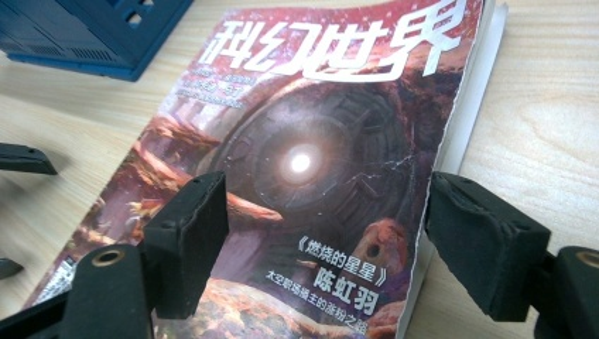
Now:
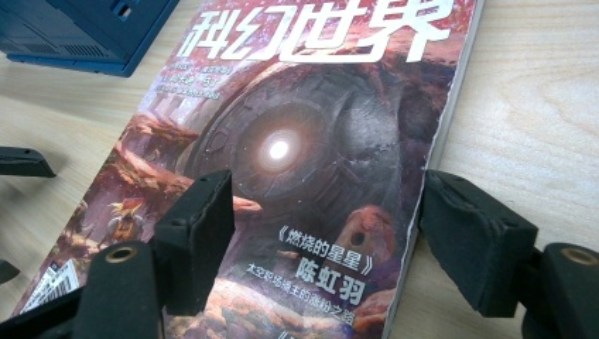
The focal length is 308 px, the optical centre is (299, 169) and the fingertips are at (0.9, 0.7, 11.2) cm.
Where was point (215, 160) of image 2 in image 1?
[237, 168]
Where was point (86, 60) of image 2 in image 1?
[93, 63]
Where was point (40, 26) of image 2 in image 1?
[51, 29]
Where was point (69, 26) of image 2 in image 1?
[82, 31]
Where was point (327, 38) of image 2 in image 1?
[350, 58]
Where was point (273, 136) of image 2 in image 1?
[295, 149]
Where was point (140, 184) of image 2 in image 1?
[159, 185]
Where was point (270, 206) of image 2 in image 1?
[291, 217]
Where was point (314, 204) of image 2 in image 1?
[333, 216]
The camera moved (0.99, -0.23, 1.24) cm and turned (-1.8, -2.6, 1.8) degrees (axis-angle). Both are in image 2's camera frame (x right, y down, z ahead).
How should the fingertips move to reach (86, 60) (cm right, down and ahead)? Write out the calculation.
In image 1: (93, 63)
Lens distortion: small
Corrected for the turn = (93, 63) rotated by (1.8, 2.6, -1.8) degrees = (107, 62)
Parallax in x = 107 - 86 = 21 px
Pixels from centre = 107 - 299 = -192 px
Depth = (focal length * move right - pixels from centre * move ahead) / parallax = (308 * 0.99 - (-192) * 1.24) / 21 = (304.92 - (-238.08)) / 21 = 543 / 21 = 25.9 cm
Right of the camera ≈ -18.0 cm
Down from the camera ≈ -9.3 cm
Offset = (right, down, depth) - fingertips = (-18.0, -9.3, 25.9) - (0.9, 0.7, 11.2) = (-18.9, -10.0, 14.7) cm
Would closing now pinch that exact spot? no
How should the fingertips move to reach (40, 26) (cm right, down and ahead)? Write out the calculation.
In image 1: (51, 29)
Lens distortion: small
Corrected for the turn = (51, 29) rotated by (1.8, 2.6, -1.8) degrees = (66, 30)
Parallax in x = 66 - 40 = 26 px
Pixels from centre = 66 - 299 = -233 px
Depth = (focal length * move right - pixels from centre * move ahead) / parallax = (308 * 0.99 - (-233) * 1.24) / 26 = (304.92 - (-288.92)) / 26 = 593.84 / 26 = 22.8 cm
Right of the camera ≈ -19.3 cm
Down from the camera ≈ -10.7 cm
Offset = (right, down, depth) - fingertips = (-19.3, -10.7, 22.8) - (0.9, 0.7, 11.2) = (-20.2, -11.4, 11.6) cm
Would closing now pinch that exact spot? no
